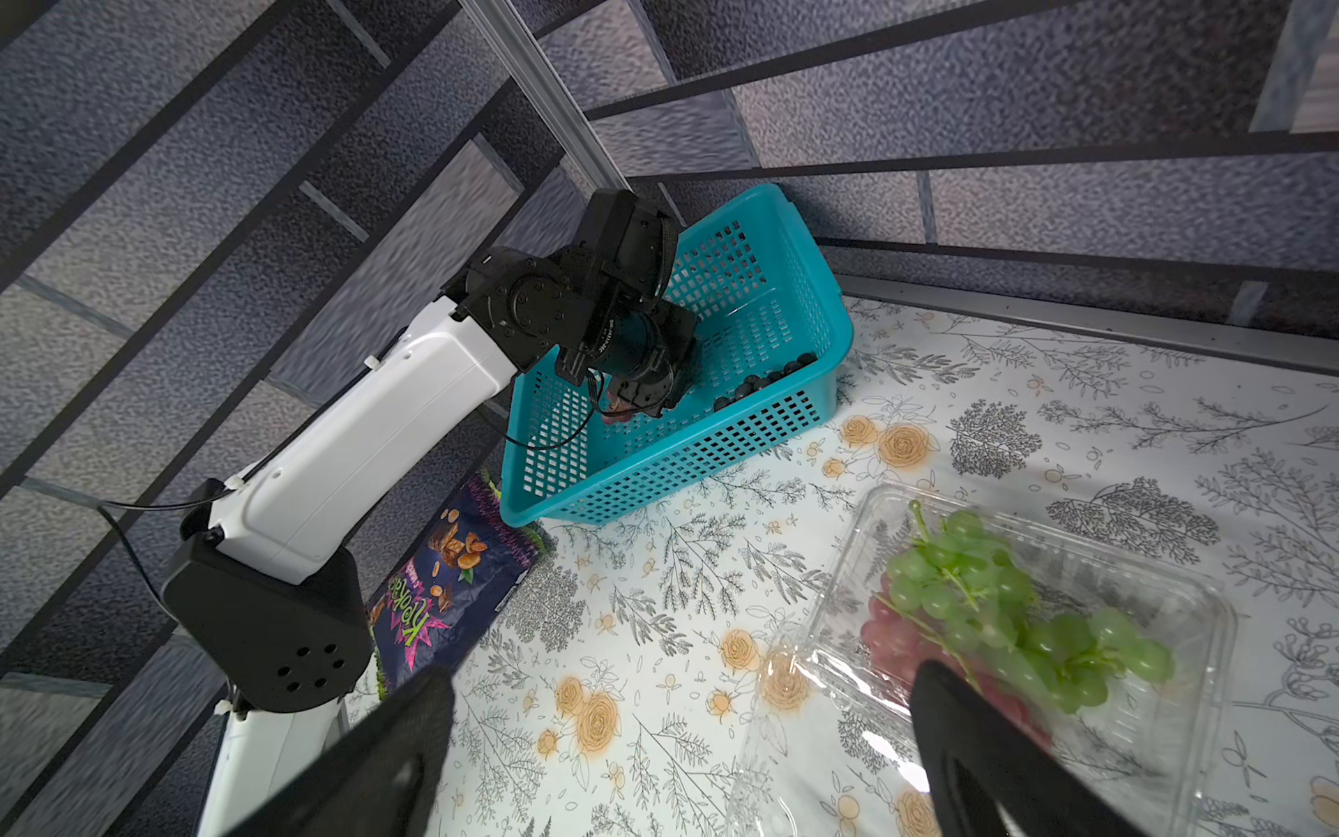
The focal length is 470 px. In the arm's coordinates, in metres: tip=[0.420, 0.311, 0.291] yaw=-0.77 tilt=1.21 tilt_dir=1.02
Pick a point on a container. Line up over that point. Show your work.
Container: at (1132, 745)
Spot straight below the gripper: (908, 787)
Error right in the picture: about 0.115 m
Error up in the picture: about 0.013 m
Picture right, in the arm's axes = (cos(yaw), sin(yaw)) = (cos(-0.77), sin(-0.77)) = (0.718, -0.696)
Picture up, in the arm's axes = (-sin(yaw), cos(yaw)) = (0.696, 0.718)
Move = error right * picture right + error up * picture up = 0.115 * (0.718, -0.696) + 0.013 * (0.696, 0.718) = (0.092, -0.071) m
Goal = tip + move = (0.420, 0.311) + (0.092, -0.071) = (0.512, 0.240) m
Length of the move = sqrt(0.092^2 + (-0.071)^2) = 0.116 m
Lined up before moving (within 0.02 m)? 0.116 >= 0.02, so no
